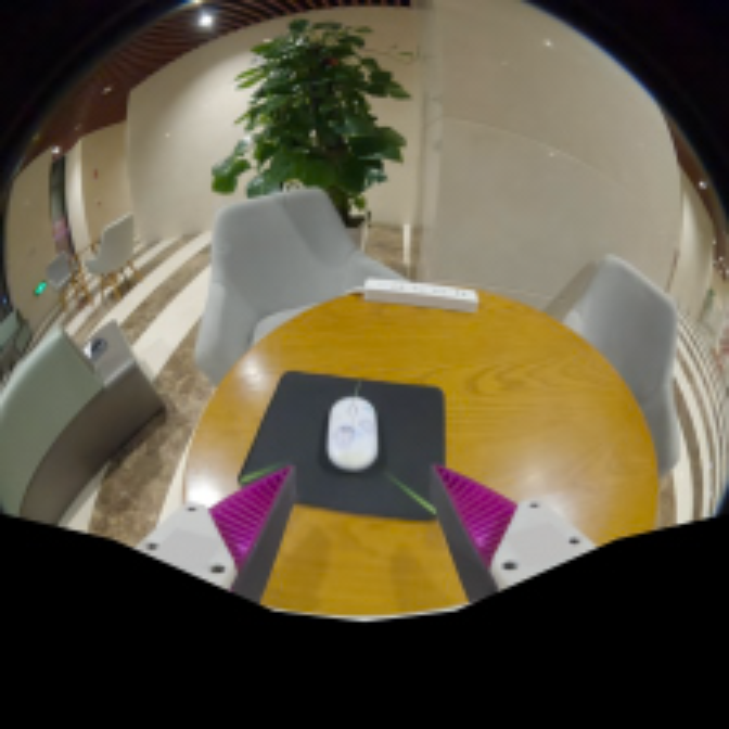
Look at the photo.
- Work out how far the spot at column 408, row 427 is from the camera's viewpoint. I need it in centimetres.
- I'd say 36.4 cm.
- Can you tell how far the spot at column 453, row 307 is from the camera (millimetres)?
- 558 mm from the camera.
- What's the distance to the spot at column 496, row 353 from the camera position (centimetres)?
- About 47.4 cm from the camera.
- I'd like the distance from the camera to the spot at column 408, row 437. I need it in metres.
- Somewhere near 0.353 m.
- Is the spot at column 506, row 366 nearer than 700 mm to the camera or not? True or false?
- True
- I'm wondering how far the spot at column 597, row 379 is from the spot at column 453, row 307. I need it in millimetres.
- Around 343 mm, point to point.
